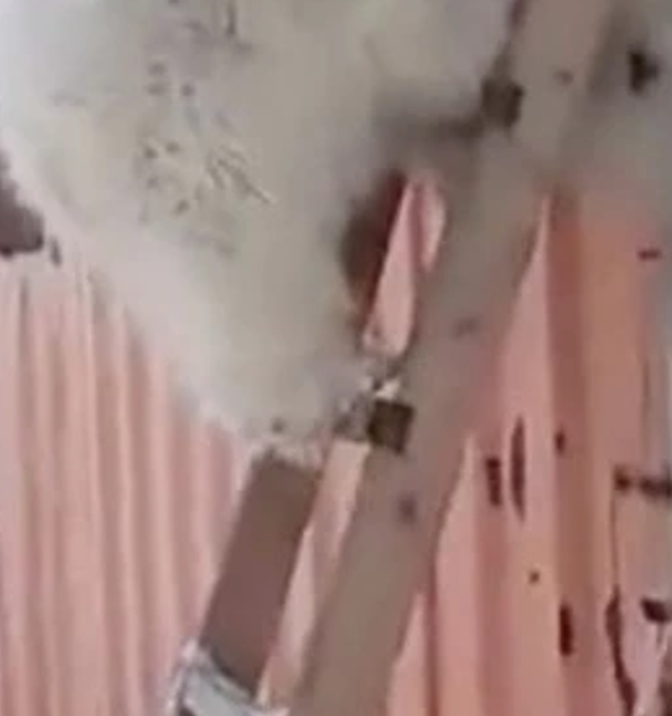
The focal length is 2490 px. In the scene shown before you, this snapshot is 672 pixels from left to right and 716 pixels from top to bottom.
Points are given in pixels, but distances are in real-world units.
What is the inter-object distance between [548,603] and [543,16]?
1.00m

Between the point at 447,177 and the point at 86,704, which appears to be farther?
the point at 86,704

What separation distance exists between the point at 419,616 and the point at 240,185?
1.15 metres

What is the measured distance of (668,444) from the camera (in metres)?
2.27

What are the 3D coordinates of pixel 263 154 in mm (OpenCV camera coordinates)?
(-51, -144, 1756)

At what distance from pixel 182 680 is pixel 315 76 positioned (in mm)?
541

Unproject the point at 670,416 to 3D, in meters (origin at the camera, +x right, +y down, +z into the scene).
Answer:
(0.30, 0.05, 2.26)

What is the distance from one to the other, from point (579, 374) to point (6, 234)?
7.81 feet

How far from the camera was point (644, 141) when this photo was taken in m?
1.85

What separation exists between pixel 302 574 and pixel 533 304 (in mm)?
719

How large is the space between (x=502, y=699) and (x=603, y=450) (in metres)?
0.36

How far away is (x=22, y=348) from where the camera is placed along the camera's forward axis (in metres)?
4.56

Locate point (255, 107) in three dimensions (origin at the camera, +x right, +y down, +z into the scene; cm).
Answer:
(-6, -18, 176)

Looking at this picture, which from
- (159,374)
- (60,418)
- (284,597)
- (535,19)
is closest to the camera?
(535,19)

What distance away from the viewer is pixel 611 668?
2.39 metres

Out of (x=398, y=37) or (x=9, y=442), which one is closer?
(x=398, y=37)

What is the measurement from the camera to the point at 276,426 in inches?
71.4

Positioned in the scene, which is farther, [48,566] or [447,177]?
[48,566]

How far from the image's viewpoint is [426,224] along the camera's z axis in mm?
2589

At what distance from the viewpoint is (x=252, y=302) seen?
1.78 meters

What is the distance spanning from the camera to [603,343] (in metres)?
2.38

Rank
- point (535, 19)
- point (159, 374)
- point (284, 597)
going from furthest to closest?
point (159, 374) > point (284, 597) > point (535, 19)

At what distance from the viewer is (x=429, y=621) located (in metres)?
2.81
